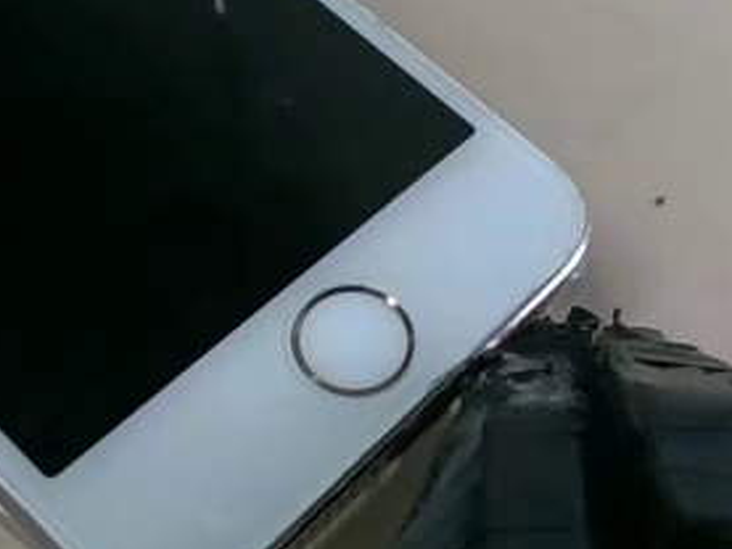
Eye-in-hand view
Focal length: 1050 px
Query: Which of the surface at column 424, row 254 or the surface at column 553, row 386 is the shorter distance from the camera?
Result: The surface at column 553, row 386
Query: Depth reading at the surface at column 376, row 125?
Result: 0.106 m
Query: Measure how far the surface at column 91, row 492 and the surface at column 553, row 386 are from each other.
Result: 0.039 m
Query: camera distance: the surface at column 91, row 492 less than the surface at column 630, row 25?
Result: Yes
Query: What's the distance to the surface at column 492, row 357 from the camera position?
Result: 0.095 m
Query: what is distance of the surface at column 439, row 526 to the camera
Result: 0.065 m
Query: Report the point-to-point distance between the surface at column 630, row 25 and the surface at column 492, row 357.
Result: 0.056 m
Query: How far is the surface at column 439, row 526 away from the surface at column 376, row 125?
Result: 0.051 m
